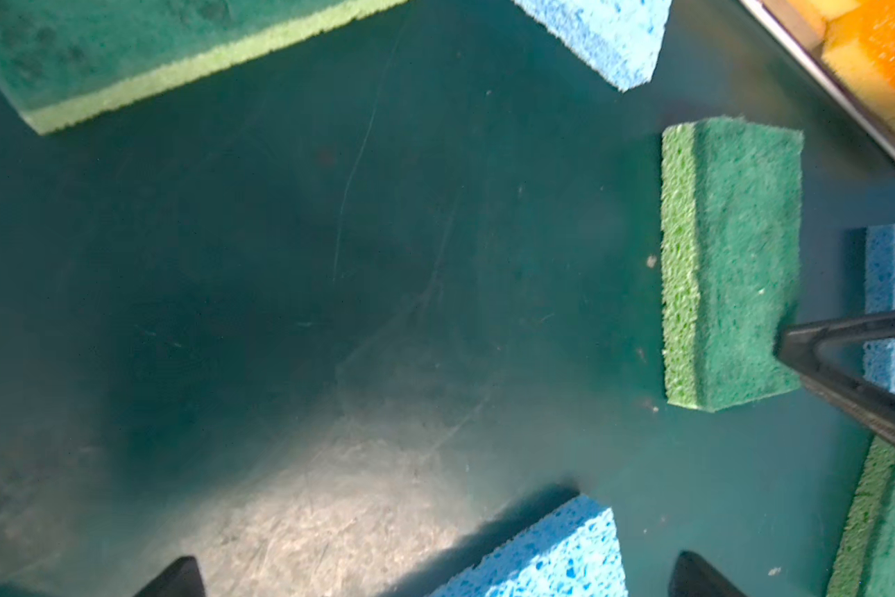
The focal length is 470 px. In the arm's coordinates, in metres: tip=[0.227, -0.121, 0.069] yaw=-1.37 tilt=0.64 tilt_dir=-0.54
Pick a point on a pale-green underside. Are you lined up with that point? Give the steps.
Pale-green underside: pixel (680, 267)
Going straight down, the gripper lands at: (354, 458)
Error right in the picture ≈ 0.139 m
Error up in the picture ≈ 0.057 m
Picture right, in the arm's axes = (cos(yaw), sin(yaw)) = (cos(-1.37), sin(-1.37)) = (0.199, -0.980)
Picture up, in the arm's axes = (-sin(yaw), cos(yaw)) = (0.980, 0.199)
Move = error right × picture right + error up × picture up = 0.139 × (0.199, -0.980) + 0.057 × (0.980, 0.199) = (0.084, -0.125) m
New position = tip + move = (0.227, -0.121) + (0.084, -0.125) = (0.311, -0.246) m
Length of the move = √(0.084² + (-0.125)²) = 0.151 m
Lined up (within 0.02 m)? 0.151 ≥ 0.02, so no
